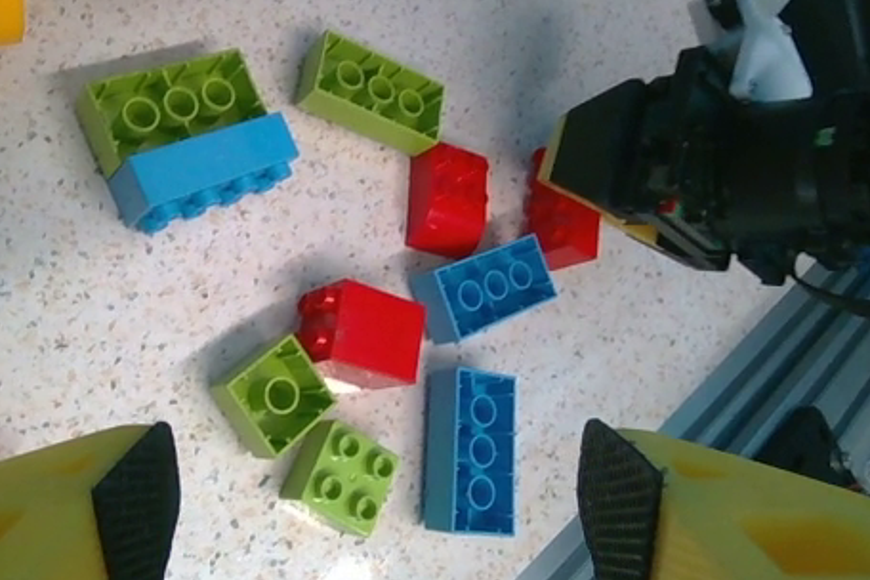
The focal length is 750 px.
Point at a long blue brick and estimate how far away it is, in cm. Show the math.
Position in the image: (468, 445)
Endpoints: (467, 367), (467, 533)
Size in the image = 533 − 367 = 166 px
Real size ≈ 6.4 cm
Distance = focal length × real size / size in the image = 750 × 6.4 / 166 = 28.9 cm
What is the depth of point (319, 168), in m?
0.327
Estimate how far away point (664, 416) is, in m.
0.392
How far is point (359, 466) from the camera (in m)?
0.276
